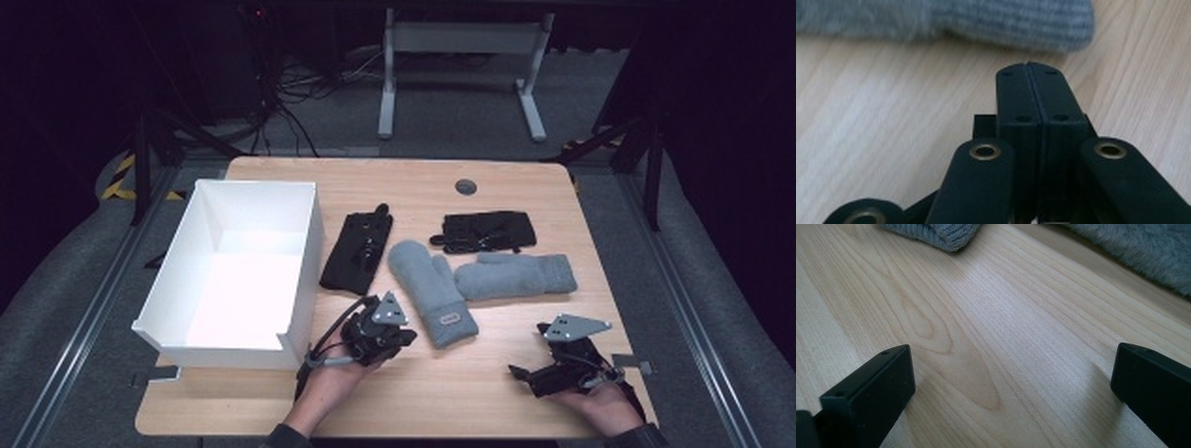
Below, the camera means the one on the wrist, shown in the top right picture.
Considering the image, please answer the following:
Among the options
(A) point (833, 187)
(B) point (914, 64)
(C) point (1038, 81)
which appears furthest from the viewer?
(B) point (914, 64)

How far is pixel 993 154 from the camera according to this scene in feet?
0.258

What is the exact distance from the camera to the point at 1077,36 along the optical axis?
0.146 meters

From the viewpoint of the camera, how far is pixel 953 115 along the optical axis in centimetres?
14.6

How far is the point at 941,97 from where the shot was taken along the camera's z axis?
0.149 m

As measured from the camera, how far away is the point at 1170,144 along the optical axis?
0.146m

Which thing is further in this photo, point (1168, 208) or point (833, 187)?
point (833, 187)

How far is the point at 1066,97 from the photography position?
0.316 feet

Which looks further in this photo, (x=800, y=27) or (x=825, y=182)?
(x=800, y=27)

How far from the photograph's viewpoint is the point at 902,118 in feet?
0.474

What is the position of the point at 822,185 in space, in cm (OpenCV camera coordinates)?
(-6.2, 2.7, 13.3)

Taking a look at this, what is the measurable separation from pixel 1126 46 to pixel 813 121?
136 millimetres

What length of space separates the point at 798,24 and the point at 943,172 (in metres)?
0.088

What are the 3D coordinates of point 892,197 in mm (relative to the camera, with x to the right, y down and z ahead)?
(-36, 31, 133)

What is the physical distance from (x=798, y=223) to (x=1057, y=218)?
93 millimetres

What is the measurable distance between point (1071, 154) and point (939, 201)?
0.116 ft

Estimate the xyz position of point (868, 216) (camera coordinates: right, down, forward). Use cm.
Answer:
(-2.1, 1.8, 6.4)

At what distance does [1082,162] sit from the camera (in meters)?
0.074

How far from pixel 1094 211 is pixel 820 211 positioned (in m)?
0.102

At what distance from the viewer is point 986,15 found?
142mm

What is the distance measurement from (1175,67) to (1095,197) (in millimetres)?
117

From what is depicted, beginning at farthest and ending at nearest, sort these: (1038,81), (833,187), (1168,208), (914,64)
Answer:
(914,64), (833,187), (1038,81), (1168,208)

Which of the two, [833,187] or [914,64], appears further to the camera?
[914,64]
